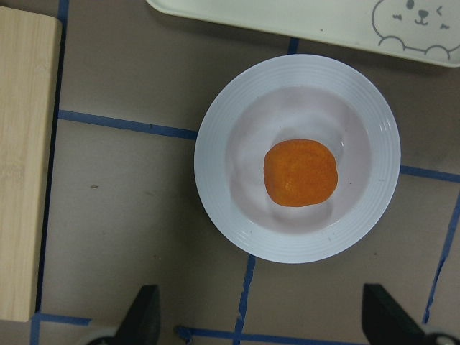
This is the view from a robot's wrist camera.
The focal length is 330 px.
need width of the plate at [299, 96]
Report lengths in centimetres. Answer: 22.1 centimetres
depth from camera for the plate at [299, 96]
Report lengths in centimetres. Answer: 35.3 centimetres
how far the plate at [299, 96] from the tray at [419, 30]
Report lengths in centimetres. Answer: 16.0 centimetres
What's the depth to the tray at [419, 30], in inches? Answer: 14.6 inches
